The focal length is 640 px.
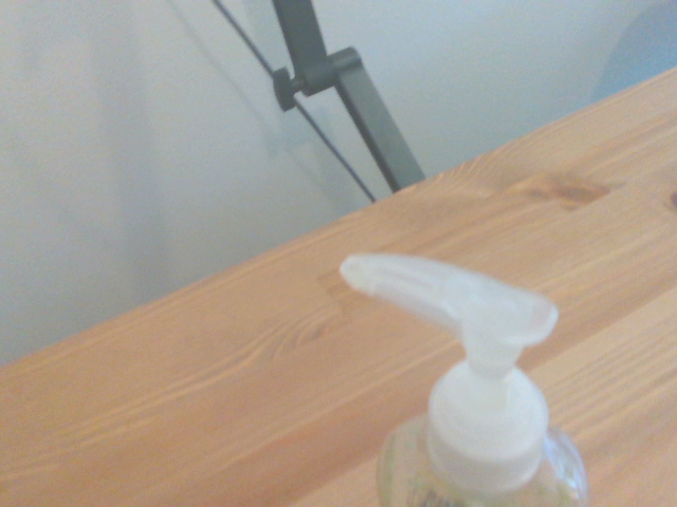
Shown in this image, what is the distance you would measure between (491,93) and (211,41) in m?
0.38

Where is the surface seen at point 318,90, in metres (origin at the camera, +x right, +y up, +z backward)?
(-0.013, 0.135, -0.505)

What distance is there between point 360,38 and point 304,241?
13.78 inches

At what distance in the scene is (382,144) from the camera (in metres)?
0.51

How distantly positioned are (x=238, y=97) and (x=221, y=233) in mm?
171

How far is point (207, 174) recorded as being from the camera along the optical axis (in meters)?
0.70

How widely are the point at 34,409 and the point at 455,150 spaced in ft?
2.13

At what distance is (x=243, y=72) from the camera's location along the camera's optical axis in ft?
2.12

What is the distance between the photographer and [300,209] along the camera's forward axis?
2.605 ft

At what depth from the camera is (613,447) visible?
299mm

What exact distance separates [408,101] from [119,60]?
340mm

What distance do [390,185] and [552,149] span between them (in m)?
0.12

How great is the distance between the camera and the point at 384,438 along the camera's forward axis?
0.31 metres

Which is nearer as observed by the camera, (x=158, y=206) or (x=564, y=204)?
(x=564, y=204)

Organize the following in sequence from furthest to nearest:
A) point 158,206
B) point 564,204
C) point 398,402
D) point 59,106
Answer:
point 158,206, point 59,106, point 564,204, point 398,402

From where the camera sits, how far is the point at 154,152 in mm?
656

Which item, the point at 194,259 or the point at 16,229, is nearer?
the point at 16,229

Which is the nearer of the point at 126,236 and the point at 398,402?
the point at 398,402

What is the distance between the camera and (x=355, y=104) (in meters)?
0.51

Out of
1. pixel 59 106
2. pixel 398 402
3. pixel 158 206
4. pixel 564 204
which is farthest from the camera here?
pixel 158 206

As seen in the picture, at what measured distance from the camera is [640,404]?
31.4 cm

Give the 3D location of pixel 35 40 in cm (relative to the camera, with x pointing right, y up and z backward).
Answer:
(-25.2, 18.6, -54.3)

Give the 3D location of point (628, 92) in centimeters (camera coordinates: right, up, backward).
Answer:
(22.9, 13.2, -50.4)
